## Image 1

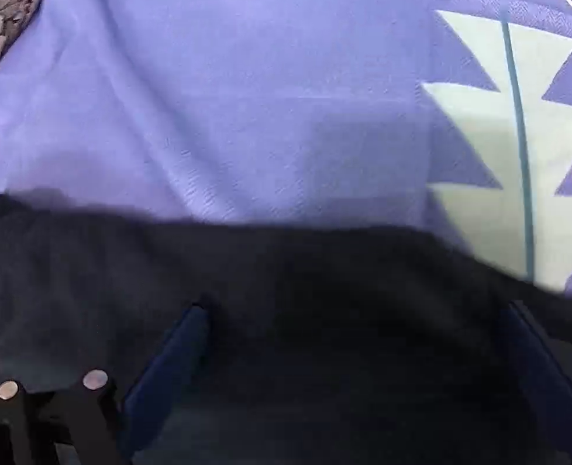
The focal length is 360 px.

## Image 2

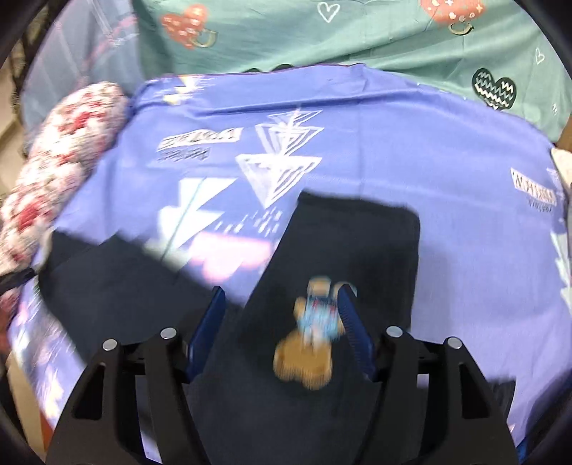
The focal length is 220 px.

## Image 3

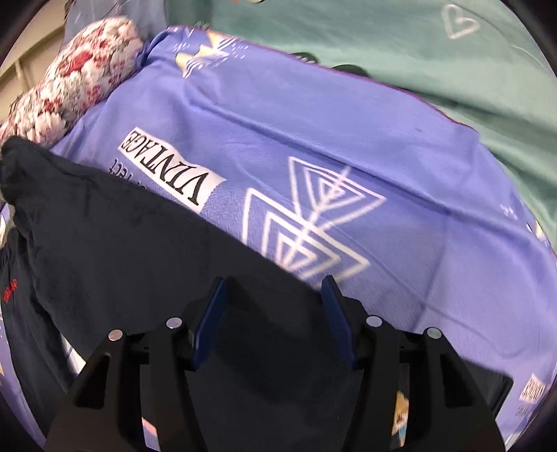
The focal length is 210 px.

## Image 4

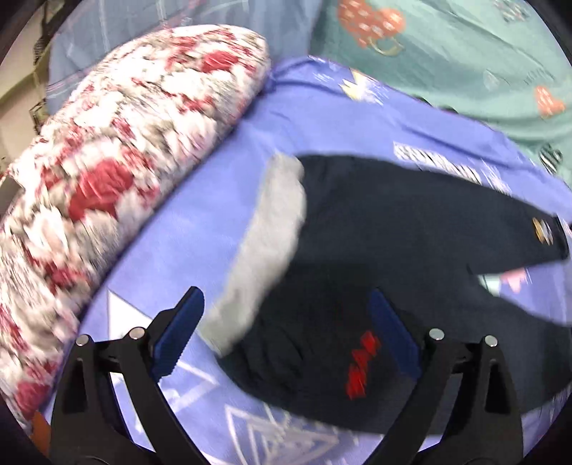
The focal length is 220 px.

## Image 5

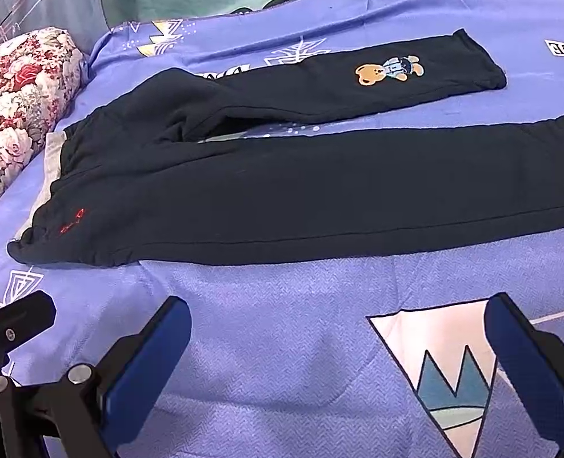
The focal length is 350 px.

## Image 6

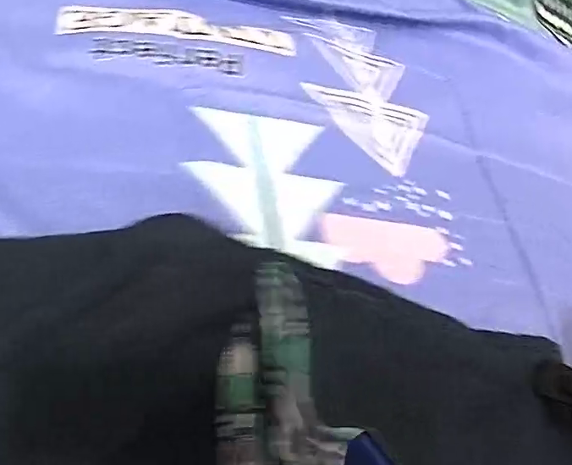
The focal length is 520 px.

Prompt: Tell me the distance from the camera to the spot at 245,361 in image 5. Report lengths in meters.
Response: 0.214 m.

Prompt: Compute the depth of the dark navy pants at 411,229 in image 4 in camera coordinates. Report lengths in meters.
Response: 0.215 m.

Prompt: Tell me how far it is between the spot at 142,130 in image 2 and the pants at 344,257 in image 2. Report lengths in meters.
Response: 0.495 m.

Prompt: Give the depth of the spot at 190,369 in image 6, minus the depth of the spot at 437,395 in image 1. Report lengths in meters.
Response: 0.093 m.

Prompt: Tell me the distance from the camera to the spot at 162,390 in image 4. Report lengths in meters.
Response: 0.131 m.

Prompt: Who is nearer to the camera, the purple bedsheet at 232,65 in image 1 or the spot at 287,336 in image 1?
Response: The spot at 287,336 in image 1.

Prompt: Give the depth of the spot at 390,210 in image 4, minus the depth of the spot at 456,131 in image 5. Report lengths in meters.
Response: -0.063 m.

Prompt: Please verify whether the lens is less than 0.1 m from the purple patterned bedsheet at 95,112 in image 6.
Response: No.

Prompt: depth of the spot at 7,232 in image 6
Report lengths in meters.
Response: 0.226 m.

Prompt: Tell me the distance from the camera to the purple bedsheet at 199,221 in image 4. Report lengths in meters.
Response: 0.244 m.

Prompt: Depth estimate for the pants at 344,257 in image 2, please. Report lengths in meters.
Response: 0.183 m.

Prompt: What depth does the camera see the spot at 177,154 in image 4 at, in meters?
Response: 0.238 m.

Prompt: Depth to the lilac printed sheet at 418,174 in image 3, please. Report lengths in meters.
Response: 0.150 m.

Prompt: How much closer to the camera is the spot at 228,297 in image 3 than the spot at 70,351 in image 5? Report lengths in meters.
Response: 0.127 m.

